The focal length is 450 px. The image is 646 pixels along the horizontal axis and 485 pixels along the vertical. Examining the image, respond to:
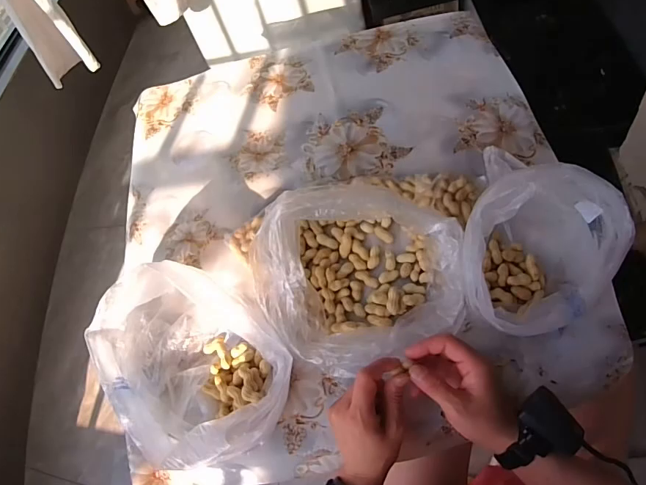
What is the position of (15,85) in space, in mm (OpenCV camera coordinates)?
(-942, -453, 1075)

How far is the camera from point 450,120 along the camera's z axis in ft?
1.933

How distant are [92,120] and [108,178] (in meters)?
0.282

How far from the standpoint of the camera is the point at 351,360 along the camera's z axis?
1.395ft

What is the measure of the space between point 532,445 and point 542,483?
0.050m

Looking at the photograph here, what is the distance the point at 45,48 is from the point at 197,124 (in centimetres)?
55.5

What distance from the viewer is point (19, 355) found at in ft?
3.371

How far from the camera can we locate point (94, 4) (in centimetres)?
141.2

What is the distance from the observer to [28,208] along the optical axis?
3.564ft

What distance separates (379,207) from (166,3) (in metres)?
0.911

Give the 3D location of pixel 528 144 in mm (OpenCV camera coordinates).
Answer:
(279, -125, 551)

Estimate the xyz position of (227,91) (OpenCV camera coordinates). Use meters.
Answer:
(-0.156, -0.246, 0.696)

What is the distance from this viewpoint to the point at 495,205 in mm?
425

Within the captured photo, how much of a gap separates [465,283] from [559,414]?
16.5 centimetres

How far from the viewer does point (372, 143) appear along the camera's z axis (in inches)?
23.49

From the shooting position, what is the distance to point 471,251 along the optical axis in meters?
0.428

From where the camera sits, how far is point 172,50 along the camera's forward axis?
5.106 ft
